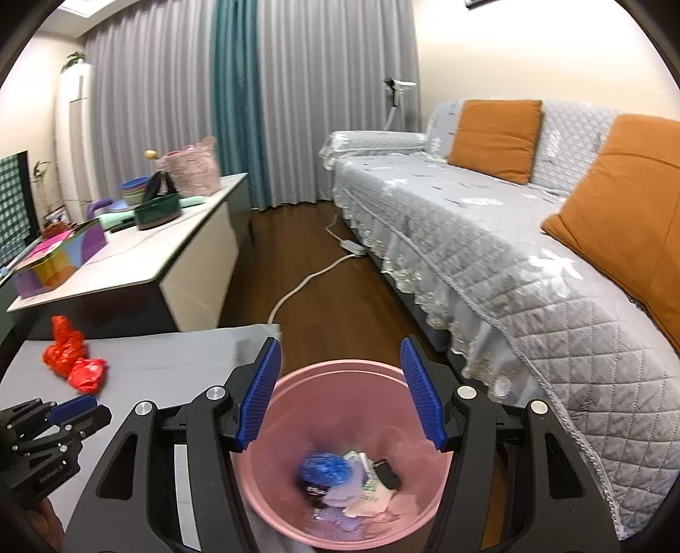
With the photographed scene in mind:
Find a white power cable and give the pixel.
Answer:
(307,279)

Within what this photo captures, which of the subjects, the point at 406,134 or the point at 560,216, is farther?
the point at 406,134

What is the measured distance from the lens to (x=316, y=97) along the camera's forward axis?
5.610 feet

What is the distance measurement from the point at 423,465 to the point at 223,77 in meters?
2.400

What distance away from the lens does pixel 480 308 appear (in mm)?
413

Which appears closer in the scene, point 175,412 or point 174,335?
point 175,412

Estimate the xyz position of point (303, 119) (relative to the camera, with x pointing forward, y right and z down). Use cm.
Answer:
(178.6, -28.8, -126.7)

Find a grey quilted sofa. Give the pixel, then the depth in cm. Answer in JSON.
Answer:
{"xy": [489, 238], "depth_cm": 38.4}

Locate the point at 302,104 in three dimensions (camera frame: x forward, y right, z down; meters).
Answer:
(1.718, -0.297, -1.387)

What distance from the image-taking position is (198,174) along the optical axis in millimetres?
737

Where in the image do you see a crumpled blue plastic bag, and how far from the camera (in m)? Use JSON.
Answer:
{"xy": [325, 468], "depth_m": 0.353}

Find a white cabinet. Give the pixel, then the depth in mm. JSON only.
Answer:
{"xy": [162, 255], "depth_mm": 368}

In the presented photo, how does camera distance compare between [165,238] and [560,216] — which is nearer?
[560,216]

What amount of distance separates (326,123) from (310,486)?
86.54 inches

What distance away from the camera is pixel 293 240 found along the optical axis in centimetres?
146.8

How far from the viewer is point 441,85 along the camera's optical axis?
144.1 centimetres

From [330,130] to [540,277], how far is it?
80.21 inches

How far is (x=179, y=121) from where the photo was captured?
1.528 m

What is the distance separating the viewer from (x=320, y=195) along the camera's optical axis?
84.92 inches

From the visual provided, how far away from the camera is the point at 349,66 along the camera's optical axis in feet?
5.304

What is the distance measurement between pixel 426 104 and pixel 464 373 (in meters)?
2.145
